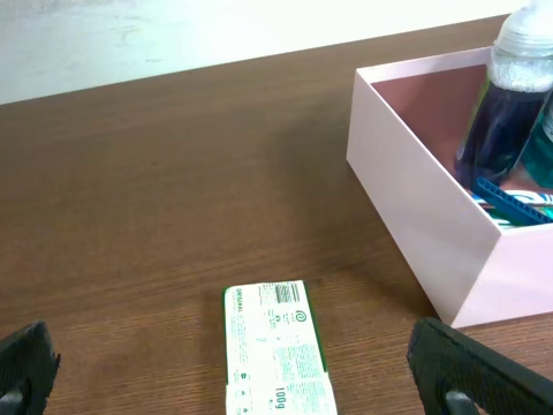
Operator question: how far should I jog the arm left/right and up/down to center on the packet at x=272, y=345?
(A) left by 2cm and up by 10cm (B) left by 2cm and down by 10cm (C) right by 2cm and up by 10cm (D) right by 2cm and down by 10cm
(D)
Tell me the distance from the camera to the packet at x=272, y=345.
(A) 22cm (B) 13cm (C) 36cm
(A)
